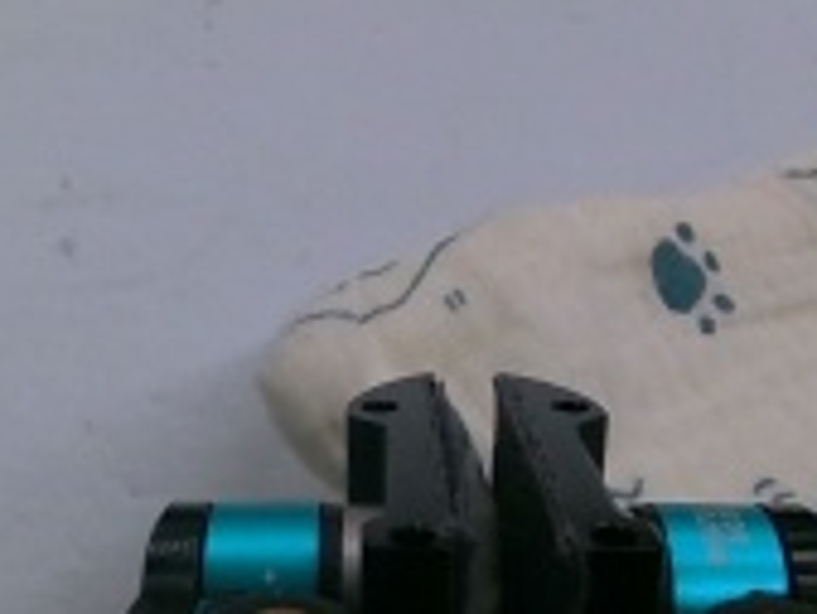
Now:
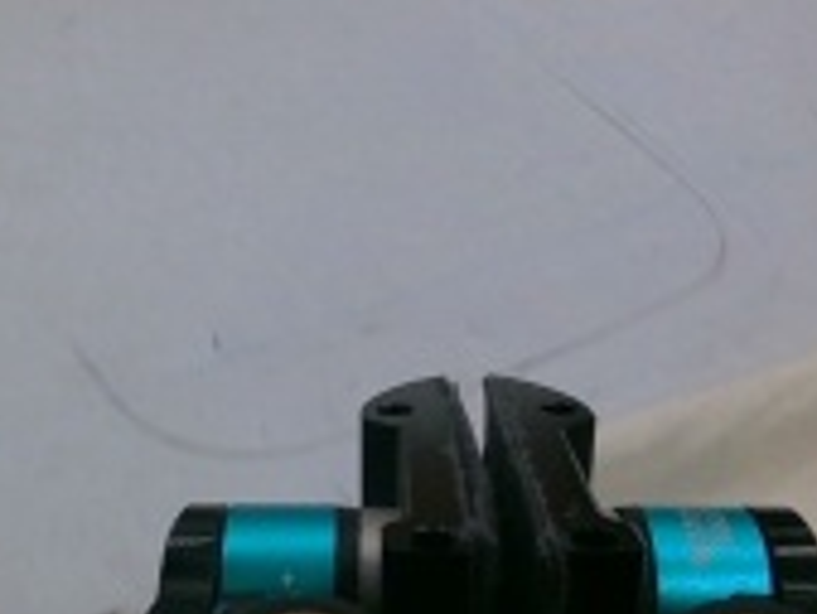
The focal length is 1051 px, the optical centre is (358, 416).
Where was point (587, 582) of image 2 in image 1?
on the gripper
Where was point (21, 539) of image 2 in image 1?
out of view
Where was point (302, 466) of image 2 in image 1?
out of view
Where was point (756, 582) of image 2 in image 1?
on the gripper
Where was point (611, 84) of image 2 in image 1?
out of view
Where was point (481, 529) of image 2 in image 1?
on the gripper
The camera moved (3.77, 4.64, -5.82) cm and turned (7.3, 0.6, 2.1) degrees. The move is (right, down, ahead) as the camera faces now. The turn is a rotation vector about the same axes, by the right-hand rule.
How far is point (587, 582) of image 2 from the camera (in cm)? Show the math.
In image 1: it moves with the camera, so can't triangulate
Depth ≈ 7.8 cm
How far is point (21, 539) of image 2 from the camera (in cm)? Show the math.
In image 1: out of view, so can't triangulate
Depth ≈ 15.4 cm
